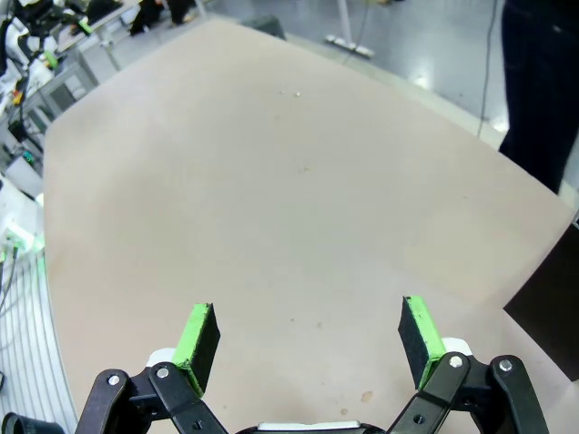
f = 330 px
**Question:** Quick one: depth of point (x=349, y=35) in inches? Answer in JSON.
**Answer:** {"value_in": 92.7}

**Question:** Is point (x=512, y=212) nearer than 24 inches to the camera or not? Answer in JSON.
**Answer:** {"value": true}

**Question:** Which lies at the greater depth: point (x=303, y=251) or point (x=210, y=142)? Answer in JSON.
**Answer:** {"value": "point (x=210, y=142)"}

